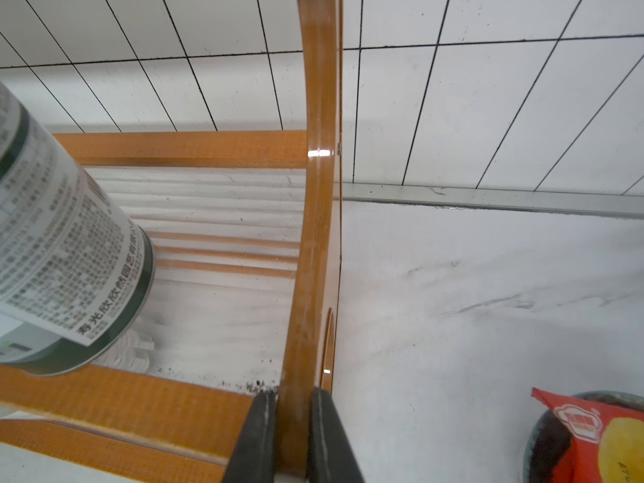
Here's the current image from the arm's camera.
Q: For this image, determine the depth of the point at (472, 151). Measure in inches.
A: 12.4 in
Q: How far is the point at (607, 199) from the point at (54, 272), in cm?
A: 44.4 cm
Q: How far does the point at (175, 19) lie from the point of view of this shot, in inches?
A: 10.0 in
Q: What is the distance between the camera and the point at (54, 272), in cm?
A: 8.2 cm
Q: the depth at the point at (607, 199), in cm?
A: 33.2 cm
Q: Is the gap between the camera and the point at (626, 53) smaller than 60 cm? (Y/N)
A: Y
